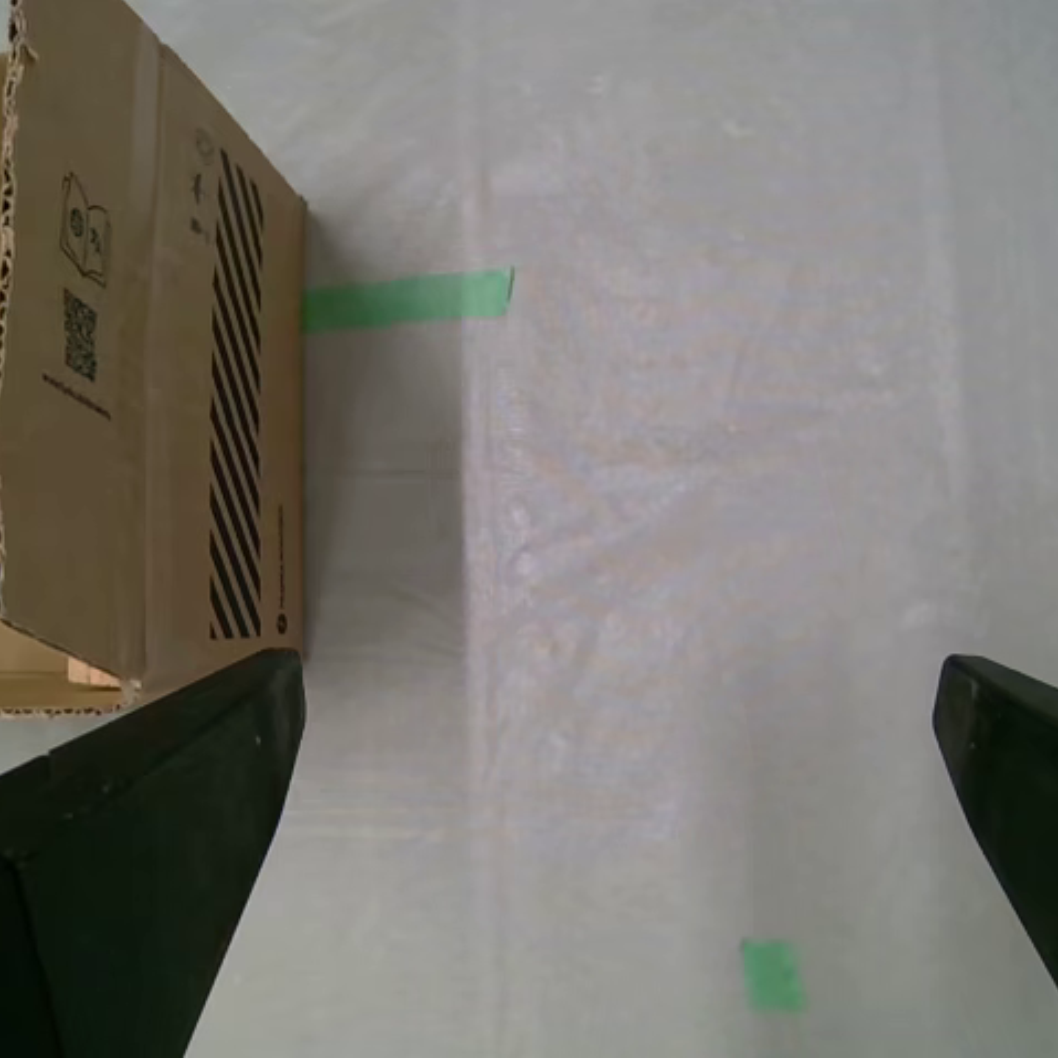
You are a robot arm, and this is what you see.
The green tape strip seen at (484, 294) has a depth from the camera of 34.5 cm.
